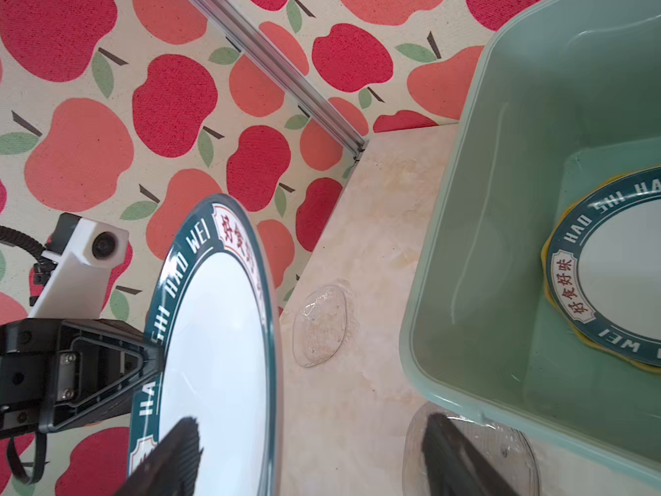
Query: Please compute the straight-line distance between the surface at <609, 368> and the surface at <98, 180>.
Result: 0.754 m.
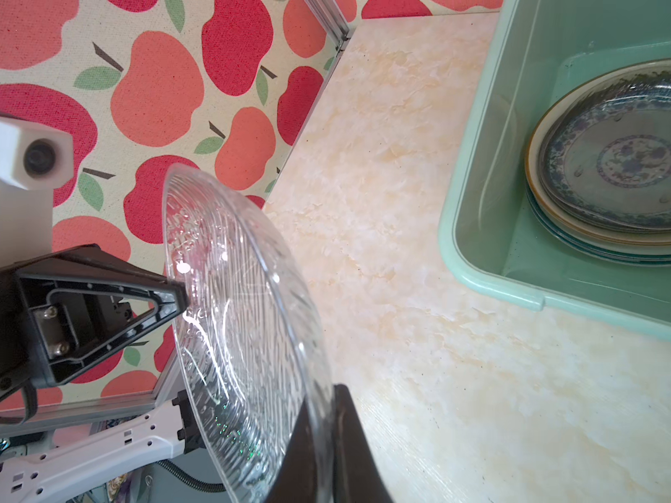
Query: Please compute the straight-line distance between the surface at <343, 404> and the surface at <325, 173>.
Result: 0.542 m.
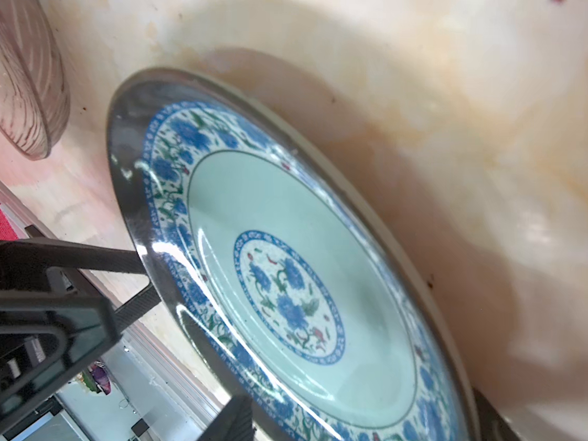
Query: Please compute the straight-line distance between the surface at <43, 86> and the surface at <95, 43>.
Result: 0.040 m.
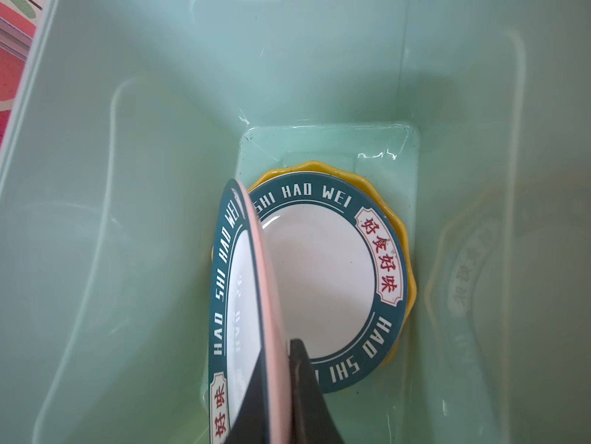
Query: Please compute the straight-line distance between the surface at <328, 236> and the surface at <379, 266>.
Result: 0.050 m.
